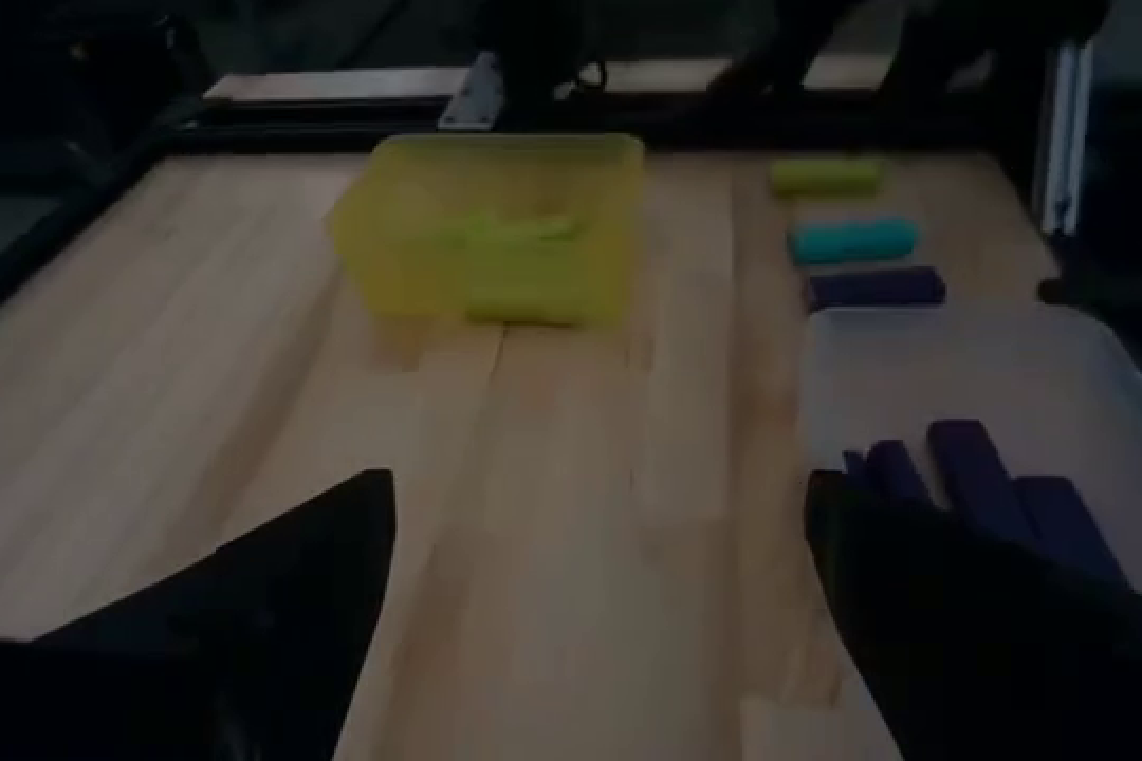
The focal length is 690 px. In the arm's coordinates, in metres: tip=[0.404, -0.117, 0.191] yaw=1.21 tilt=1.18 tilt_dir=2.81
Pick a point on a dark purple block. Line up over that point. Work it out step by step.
Dark purple block: at (975, 478)
Where the gripper would land: below the picture
Error right in the picture ≈ 0.170 m
Error up in the picture ≈ 0.127 m
Picture right, in the arm's axes = (cos(yaw), sin(yaw)) = (cos(1.21), sin(1.21)) = (0.353, 0.936)
Picture up, in the arm's axes = (-sin(yaw), cos(yaw)) = (-0.936, 0.353)
Move = error right · picture right + error up · picture up = 0.170 · (0.353, 0.936) + 0.127 · (-0.936, 0.353) = (-0.059, 0.204) m
New position = tip + move = (0.404, -0.117) + (-0.059, 0.204) = (0.345, 0.087) m
Length of the move = √((-0.059)² + 0.204²) = 0.212 m
Lined up before moving (within 0.02 m)? 0.212 ≥ 0.02, so no
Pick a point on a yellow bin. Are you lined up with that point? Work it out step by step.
Yellow bin: at (432, 250)
Where the gripper would land: below the picture
Error right in the picture ≈ -0.086 m
Error up in the picture ≈ 0.288 m
Picture right, in the arm's axes = (cos(yaw), sin(yaw)) = (cos(1.21), sin(1.21)) = (0.353, 0.936)
Picture up, in the arm's axes = (-sin(yaw), cos(yaw)) = (-0.936, 0.353)
Move = error right · picture right + error up · picture up = -0.086 · (0.353, 0.936) + 0.288 · (-0.936, 0.353) = (-0.300, 0.021) m
New position = tip + move = (0.404, -0.117) + (-0.300, 0.021) = (0.104, -0.096) m
Length of the move = √((-0.300)² + 0.021²) = 0.301 m
Lined up (within 0.02 m)? 0.301 ≥ 0.02, so no
